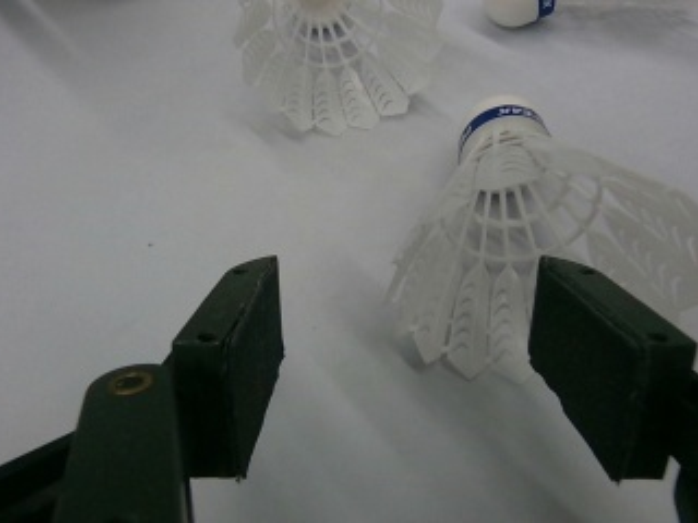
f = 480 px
what is distance of the spot at pixel 576,284 to the camera
(A) 50mm
(B) 80mm
(C) 129mm
(D) 31mm
B
For the log: distance between the spot at pixel 79,280 and the spot at pixel 40,426?
(A) 26mm
(B) 43mm
B
From where this photo was taken, how far away is the spot at pixel 40,426?
(A) 32mm
(B) 63mm
(C) 123mm
C
What is the true 3D distance from the spot at pixel 470,402 to the spot at pixel 129,86?
(A) 174mm
(B) 88mm
(C) 44mm
(D) 22mm
A
Find the distance between the spot at pixel 79,280 and the camera.
(A) 77mm
(B) 145mm
(C) 274mm
B
distance the spot at pixel 576,284 and the spot at pixel 282,171
(A) 72mm
(B) 107mm
B
From the camera, how far is the spot at pixel 219,497?
(A) 110mm
(B) 221mm
A
